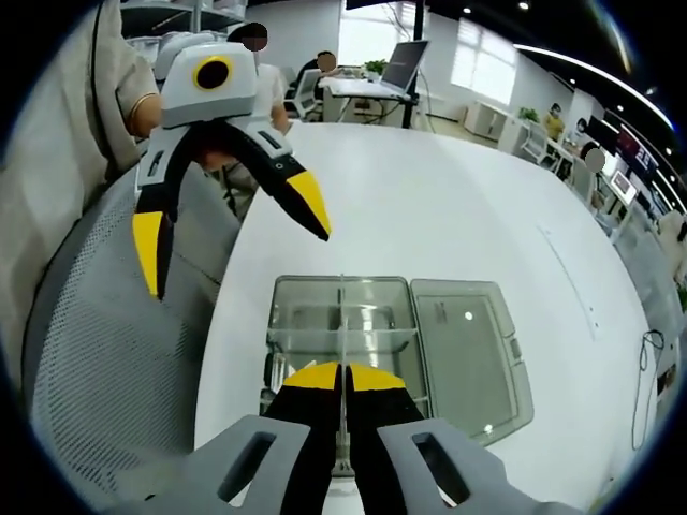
Query: For this image, determine the depth of the spot at (x=405, y=137). Report lengths in cm. Roughly is fine. Leave out the unit.
Result: 58
Query: I need to know which of the spot at (x=462, y=102) and the spot at (x=487, y=314) is farther from the camera.
Result: spot at (x=462, y=102)
Query: Point to any box.
Result: (x=276, y=323)
